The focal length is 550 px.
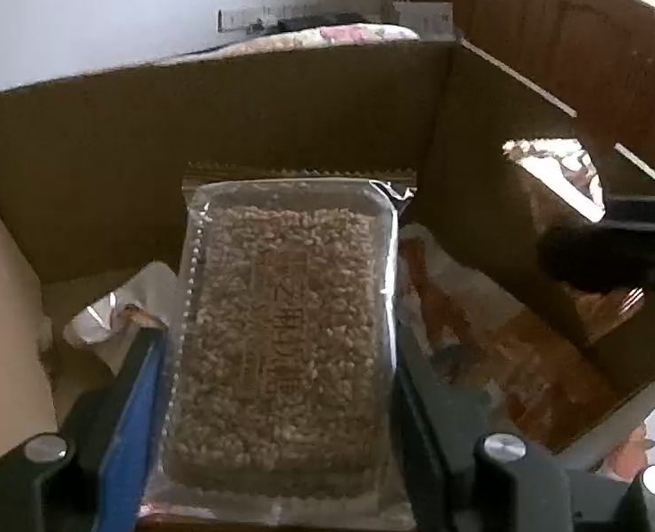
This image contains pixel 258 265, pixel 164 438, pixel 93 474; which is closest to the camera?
pixel 93 474

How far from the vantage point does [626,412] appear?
0.487 ft

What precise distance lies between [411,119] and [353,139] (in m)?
0.043

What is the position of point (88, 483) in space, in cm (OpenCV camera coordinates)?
(-3.5, 3.4, 7.2)

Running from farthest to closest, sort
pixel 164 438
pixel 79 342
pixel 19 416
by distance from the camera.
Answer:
pixel 79 342 > pixel 19 416 > pixel 164 438

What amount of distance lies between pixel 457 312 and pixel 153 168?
0.606 ft

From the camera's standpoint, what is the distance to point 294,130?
12.17 inches

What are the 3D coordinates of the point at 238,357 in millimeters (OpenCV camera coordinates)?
(-18, 19, 111)

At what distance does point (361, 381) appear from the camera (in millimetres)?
113

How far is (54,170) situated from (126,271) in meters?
0.083

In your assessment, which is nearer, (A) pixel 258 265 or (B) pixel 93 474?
(B) pixel 93 474

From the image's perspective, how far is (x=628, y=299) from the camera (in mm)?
157

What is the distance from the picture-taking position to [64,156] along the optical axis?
25.6cm

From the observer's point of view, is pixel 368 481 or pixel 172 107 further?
pixel 172 107

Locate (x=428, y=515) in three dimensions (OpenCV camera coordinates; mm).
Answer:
(17, 40, 81)

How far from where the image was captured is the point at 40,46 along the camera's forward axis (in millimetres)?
1572

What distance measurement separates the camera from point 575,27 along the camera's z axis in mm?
1385

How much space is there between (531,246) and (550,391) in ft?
0.282

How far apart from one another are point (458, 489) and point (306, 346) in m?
0.047

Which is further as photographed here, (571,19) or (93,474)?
(571,19)

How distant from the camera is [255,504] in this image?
98 mm

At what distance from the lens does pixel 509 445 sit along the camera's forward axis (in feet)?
0.269

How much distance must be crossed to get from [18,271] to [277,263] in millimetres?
207
